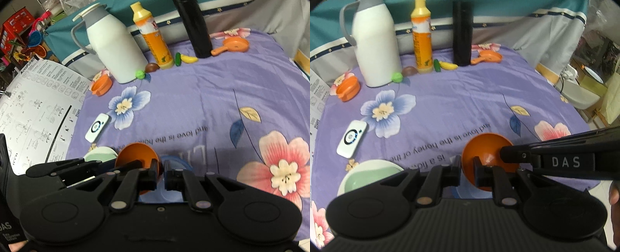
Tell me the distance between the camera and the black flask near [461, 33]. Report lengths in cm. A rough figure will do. 38
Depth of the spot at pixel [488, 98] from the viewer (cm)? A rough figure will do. 37
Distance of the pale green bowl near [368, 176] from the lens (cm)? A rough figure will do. 21
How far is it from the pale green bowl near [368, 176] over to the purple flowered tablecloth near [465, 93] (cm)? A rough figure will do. 31
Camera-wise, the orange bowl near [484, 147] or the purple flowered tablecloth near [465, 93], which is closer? orange bowl
